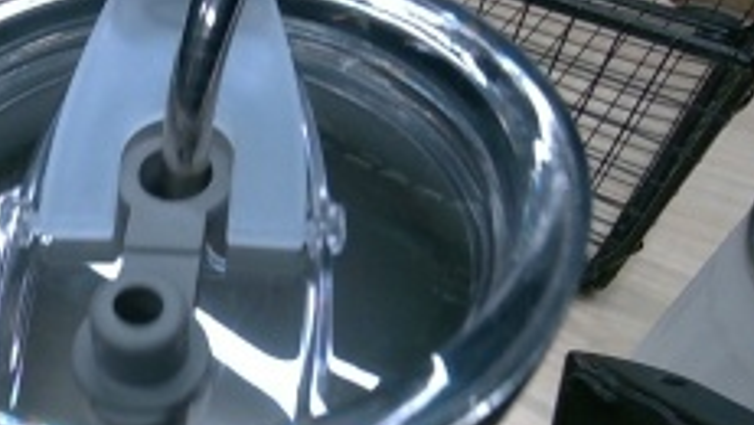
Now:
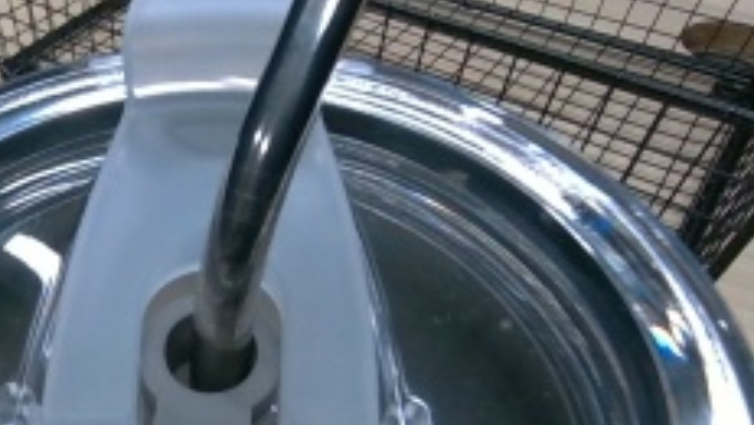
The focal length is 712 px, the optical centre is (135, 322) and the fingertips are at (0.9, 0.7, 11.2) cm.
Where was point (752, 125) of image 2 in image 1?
[696, 51]
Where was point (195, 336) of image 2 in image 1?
[163, 167]
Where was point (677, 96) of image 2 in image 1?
[631, 25]
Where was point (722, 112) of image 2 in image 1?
[671, 39]
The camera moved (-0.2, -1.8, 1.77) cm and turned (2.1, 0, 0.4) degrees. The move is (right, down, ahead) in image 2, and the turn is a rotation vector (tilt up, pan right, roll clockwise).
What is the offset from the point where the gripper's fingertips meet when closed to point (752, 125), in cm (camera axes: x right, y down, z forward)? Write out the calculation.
Match in image 1: (696, 51)
Lens distortion: small
Without the rotation = (696, 51) rotated by (-2.1, 0, -0.4) degrees = (687, 77)
Disparity in x = 687 − 752 = -65 px
Pixels from centre = 687 − 135 = 552 px
Depth = (focal length × move right − pixels from centre × move ahead) ÷ disparity = (712 × (-0.2) − 552 × 1.77) ÷ (-65) = (-142.4 − 977.04) ÷ (-65) = -1119.44 ÷ (-65) = 17.2 cm
Right of the camera ≈ 15.1 cm
Down from the camera ≈ -4.8 cm
Offset = (right, down, depth) − fingertips = (15.1, -4.8, 17.2) − (0.9, 0.7, 11.2) = (14.2, -5.5, 6.0) cm
Between the fingers? no
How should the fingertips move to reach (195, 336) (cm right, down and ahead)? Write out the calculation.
Match in image 1: (163, 167)
Lens distortion: small
Without the rotation = (163, 167) rotated by (-2.1, 0, -0.4) degrees = (162, 194)
Disparity in y = 194 − 336 = -142 px
Pixels from centre = 194 − 322 = -128 px
Depth = (focal length × move down − pixels from centre × move ahead) ÷ disparity = (712 × (-1.8) − (-128) × 1.77) ÷ (-142) = (-1281.6 − (-226.56)) ÷ (-142) = -1055.04 ÷ (-142) = 7.4 cm
Right of the camera = (x − centre x) × depth ÷ focal length = (195 − 135) × 7.4 ÷ 712 = 0.6 cm
Down from the camera = (y − centre y) × depth ÷ focal length = (336 − 322) × 7.4 ÷ 712 = 0.1 cm
Offset = (right, down, depth) − fingertips = (0.6, 0.1, 7.4) − (0.9, 0.7, 11.2) = (-0.3, -0.6, -3.8) cm
Between the fingers? maybe
